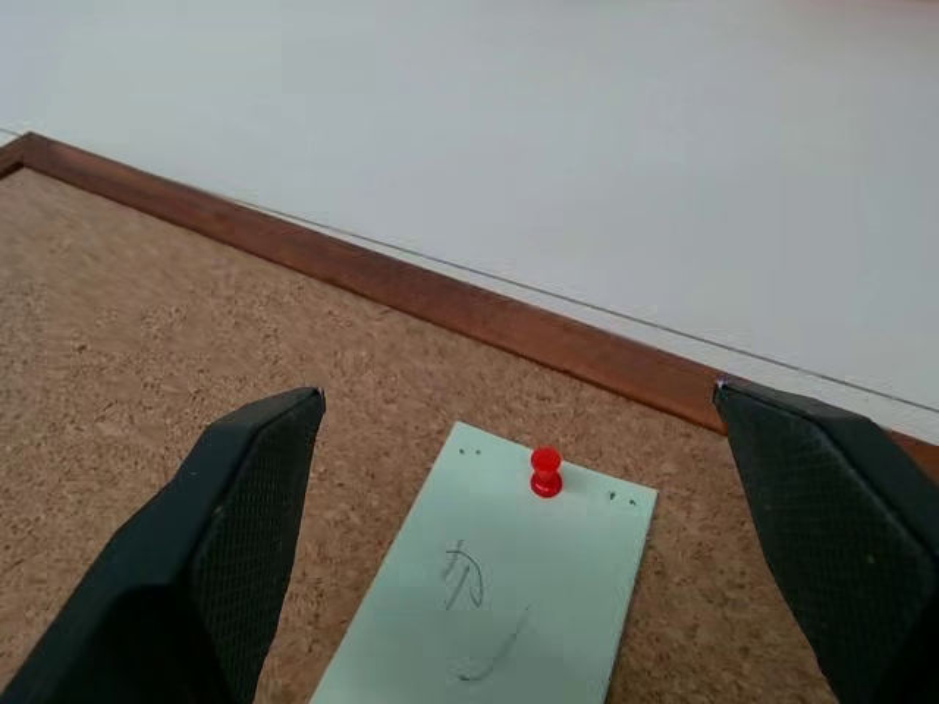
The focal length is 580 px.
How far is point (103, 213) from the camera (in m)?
0.211
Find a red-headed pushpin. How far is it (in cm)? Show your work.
Position in the image: (545, 473)
Endpoints: (547, 448), (547, 496)
Size in the image = 496 - 448 = 48 px
True size ≈ 1.1 cm
Depth = focal length * true size / size in the image = 580 * 1.1 / 48 = 13.3 cm
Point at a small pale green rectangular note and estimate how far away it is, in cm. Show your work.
Position in the image: (505, 587)
Endpoints: (383, 561), (620, 644)
Size in the image = sqrt((620 - 383)^2 + (644 - 561)^2) = 251 px
True size ≈ 5.1 cm
Depth = focal length * true size / size in the image = 580 * 5.1 / 251 = 11.8 cm
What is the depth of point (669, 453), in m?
0.140
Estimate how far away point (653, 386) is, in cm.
15.1
